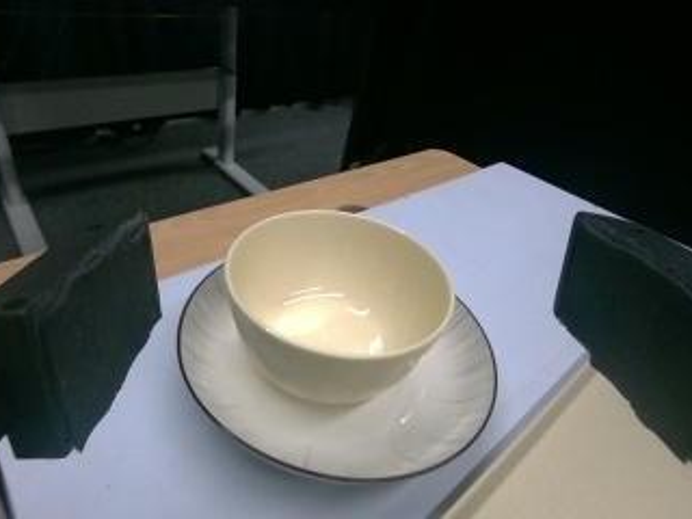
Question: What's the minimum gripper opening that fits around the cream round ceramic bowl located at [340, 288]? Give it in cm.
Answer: 11.0

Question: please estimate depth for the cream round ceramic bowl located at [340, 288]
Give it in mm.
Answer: 315

